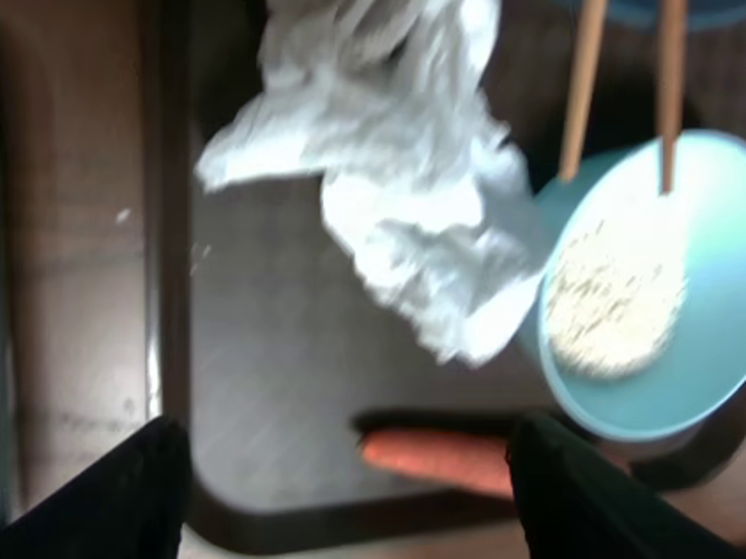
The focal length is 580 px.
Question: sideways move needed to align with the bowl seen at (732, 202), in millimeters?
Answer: Right by 158 millimeters.

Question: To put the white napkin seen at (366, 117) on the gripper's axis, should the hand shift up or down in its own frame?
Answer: Up.

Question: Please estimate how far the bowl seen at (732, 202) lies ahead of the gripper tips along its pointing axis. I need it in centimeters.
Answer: 14.5 centimeters.

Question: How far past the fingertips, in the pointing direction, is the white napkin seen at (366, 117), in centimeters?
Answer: 10.5 centimeters.

